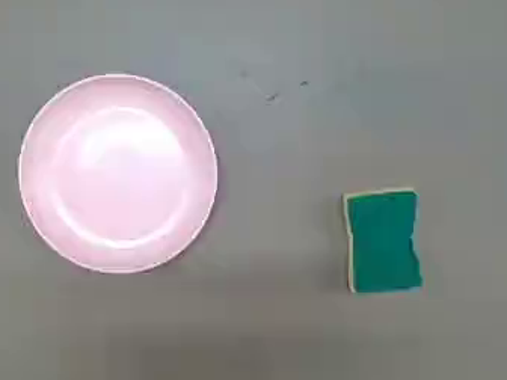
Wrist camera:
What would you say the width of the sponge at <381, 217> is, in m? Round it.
My estimate is 0.06 metres.
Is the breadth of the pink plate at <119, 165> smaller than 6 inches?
No
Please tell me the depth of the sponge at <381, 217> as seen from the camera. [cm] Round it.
It's 58 centimetres away.
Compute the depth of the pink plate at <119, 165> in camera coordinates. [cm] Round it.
About 60 centimetres.
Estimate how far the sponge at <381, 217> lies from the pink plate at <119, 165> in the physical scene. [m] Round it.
About 0.27 metres apart.
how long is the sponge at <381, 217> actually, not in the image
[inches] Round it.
4 inches end to end.
